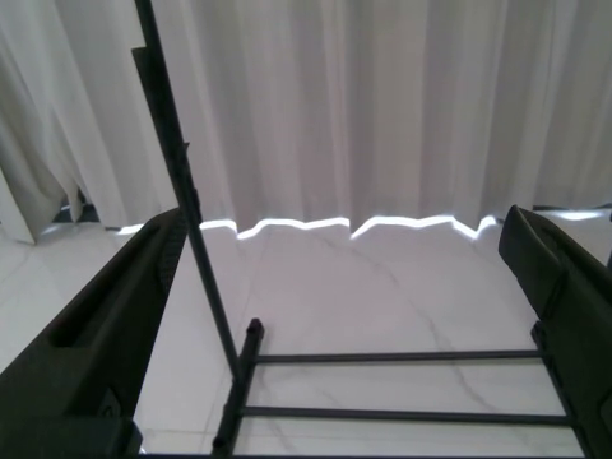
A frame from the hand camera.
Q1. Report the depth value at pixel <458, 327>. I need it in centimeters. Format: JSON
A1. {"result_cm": 107.8}

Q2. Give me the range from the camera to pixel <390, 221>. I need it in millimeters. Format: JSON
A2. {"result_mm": 1509}

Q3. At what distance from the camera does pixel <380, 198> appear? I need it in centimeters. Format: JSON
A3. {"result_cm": 148.7}

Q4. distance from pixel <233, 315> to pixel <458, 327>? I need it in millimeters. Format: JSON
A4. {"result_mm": 614}

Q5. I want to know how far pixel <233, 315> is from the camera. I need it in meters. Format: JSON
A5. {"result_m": 1.183}

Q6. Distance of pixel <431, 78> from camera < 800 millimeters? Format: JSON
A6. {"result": false}

